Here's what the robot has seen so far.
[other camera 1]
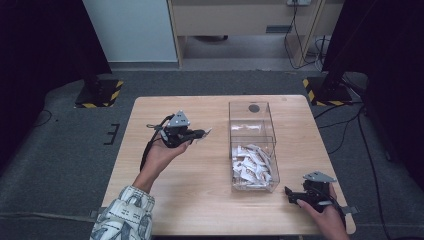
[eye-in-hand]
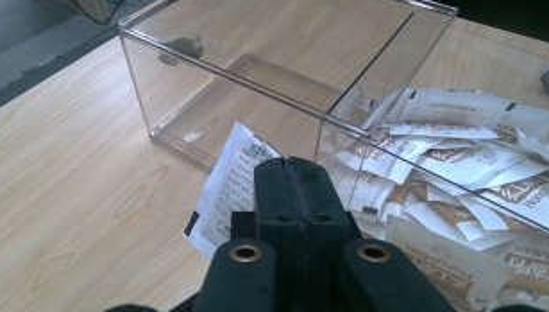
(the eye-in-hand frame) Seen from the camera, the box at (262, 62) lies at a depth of 0.42 metres.
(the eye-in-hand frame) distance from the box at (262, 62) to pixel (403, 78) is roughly 0.20 metres
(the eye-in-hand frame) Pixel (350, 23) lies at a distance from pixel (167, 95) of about 0.17 metres.
